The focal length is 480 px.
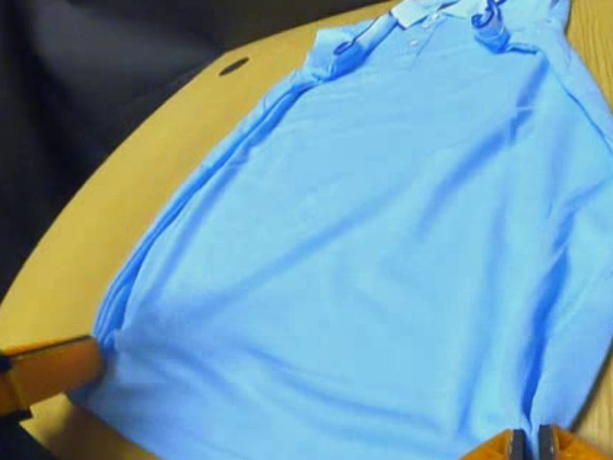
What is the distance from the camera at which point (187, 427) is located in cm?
23.3

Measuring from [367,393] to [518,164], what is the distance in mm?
160

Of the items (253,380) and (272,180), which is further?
(272,180)

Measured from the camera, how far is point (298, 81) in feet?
1.556

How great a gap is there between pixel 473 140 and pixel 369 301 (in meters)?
0.130

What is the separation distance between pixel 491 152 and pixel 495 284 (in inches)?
4.16

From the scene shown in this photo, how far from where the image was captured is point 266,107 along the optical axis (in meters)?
0.458

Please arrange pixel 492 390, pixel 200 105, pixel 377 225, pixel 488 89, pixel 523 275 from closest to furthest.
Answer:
1. pixel 492 390
2. pixel 523 275
3. pixel 377 225
4. pixel 488 89
5. pixel 200 105

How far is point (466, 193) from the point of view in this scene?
0.241 m

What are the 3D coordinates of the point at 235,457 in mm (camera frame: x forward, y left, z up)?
(203, 47, -118)

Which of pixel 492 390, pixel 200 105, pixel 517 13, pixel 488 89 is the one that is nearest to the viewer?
pixel 492 390

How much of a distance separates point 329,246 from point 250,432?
4.88 inches

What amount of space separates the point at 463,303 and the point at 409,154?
139 millimetres

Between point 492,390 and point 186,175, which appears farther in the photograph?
point 186,175

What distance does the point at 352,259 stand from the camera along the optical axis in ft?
0.824

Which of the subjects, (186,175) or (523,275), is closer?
(523,275)

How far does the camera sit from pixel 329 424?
0.614 feet

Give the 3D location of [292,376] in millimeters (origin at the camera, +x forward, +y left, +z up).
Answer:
(217, 11, -77)

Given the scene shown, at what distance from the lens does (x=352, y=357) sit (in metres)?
0.206

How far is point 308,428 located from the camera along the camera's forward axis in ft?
0.630

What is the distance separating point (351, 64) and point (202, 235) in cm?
25.0

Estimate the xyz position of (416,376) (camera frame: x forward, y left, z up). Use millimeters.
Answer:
(180, -42, -68)

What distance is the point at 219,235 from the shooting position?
345 millimetres
